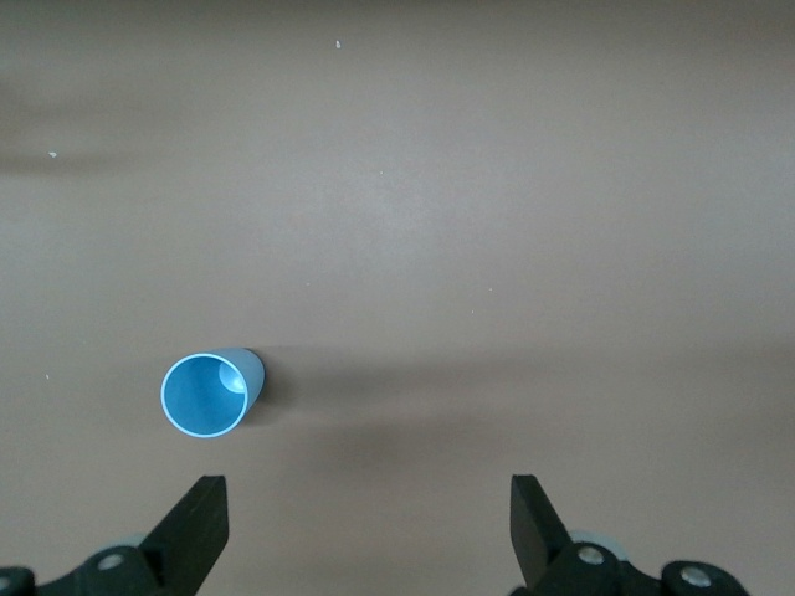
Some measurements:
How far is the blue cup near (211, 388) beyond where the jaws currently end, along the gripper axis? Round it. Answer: 34 centimetres
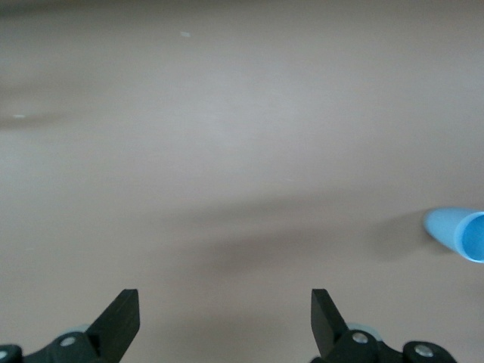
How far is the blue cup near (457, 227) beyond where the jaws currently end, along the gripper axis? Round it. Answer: 27 centimetres
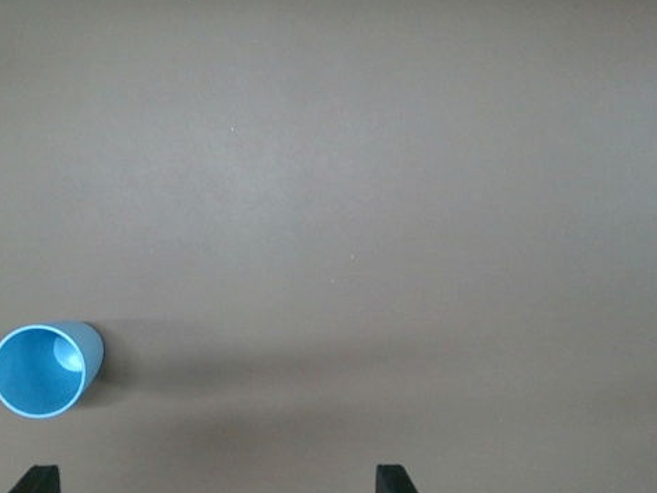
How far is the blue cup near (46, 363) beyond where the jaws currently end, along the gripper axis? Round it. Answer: 35 centimetres
